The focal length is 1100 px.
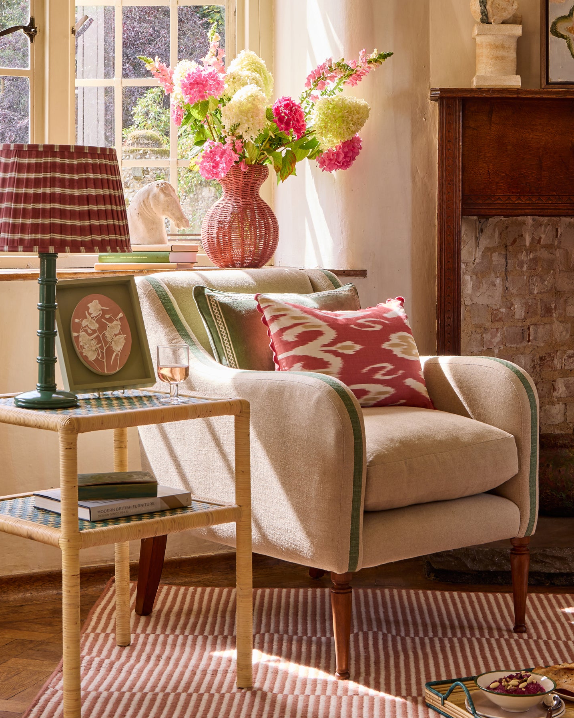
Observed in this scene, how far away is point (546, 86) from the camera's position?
11.3 ft

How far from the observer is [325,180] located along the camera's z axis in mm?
3648

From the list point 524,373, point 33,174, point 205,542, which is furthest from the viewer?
point 205,542

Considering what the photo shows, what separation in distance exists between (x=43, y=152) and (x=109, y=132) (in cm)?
151

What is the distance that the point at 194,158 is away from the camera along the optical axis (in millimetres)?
3462

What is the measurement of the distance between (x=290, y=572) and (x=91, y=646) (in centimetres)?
83

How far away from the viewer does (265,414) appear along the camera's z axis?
247 centimetres

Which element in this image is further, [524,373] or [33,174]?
[524,373]

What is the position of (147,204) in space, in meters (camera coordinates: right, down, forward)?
(-0.45, -0.50, 3.54)

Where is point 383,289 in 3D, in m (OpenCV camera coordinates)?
(0.31, -0.23, 3.52)

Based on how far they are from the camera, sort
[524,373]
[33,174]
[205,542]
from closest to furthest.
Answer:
[33,174] → [524,373] → [205,542]

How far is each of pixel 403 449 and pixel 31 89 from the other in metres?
1.94

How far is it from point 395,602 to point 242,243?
3.87 feet

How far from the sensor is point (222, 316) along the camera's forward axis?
2816mm

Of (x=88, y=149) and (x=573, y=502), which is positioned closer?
(x=88, y=149)

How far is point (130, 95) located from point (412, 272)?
3.79 feet

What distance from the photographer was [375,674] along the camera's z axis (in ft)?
8.03

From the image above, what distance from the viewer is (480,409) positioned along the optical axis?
9.08 ft

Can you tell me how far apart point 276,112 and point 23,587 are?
1583 mm

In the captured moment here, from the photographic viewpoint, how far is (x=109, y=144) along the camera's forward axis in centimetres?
373

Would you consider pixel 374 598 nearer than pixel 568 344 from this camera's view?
Yes

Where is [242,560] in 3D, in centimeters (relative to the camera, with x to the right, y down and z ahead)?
(-9, 43, 236)

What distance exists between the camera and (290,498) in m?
2.42
